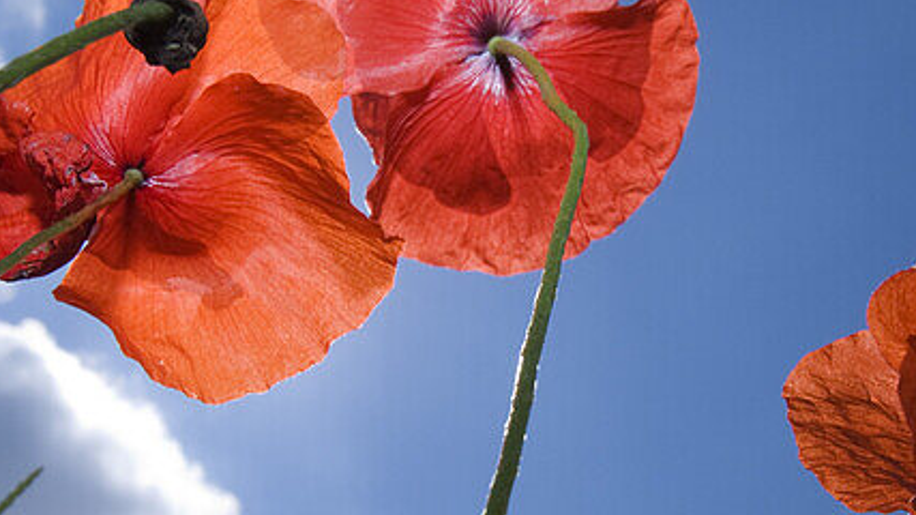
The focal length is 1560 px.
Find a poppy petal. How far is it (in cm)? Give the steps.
Position in the image: (232, 247)
Endpoints: (151, 374), (318, 110)
Span in pixels = sqrt((318 - 151)**2 + (374 - 110)**2) = 312 px
Real span ~ 4.2 cm
Distance from the camera = focal length * real span / span in pixels = 1560 * 4.2 / 312 = 21.0 cm
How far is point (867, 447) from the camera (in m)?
0.206
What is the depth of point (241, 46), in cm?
20.4
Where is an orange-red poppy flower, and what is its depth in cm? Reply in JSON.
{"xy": [198, 196], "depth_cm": 20.8}
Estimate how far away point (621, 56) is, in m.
0.227
